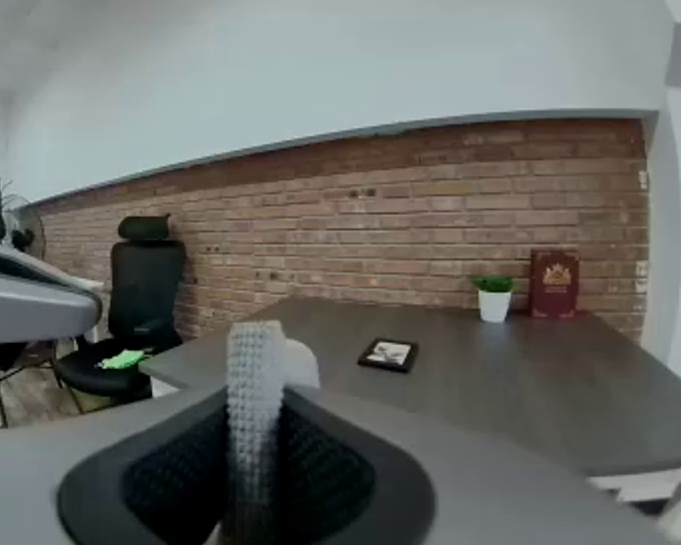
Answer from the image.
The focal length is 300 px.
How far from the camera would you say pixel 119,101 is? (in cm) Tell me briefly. The range from the camera to pixel 119,101 is 147.6 centimetres.
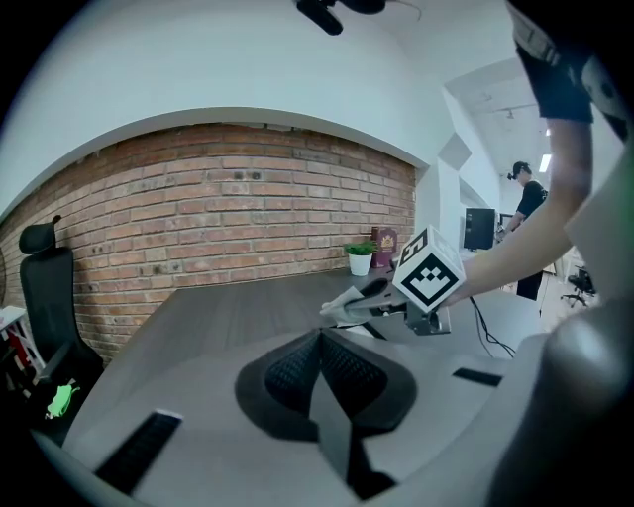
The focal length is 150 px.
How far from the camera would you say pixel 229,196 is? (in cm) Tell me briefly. The range from the camera to pixel 229,196 is 53.3 centimetres.
